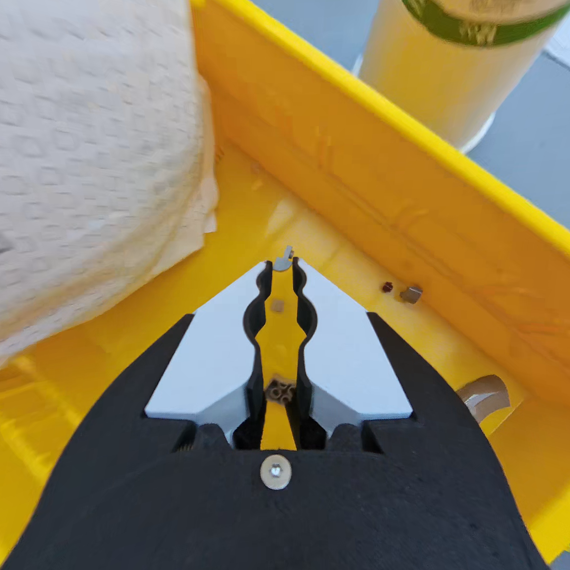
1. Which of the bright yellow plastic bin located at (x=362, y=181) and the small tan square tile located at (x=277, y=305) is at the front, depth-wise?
It's the bright yellow plastic bin.
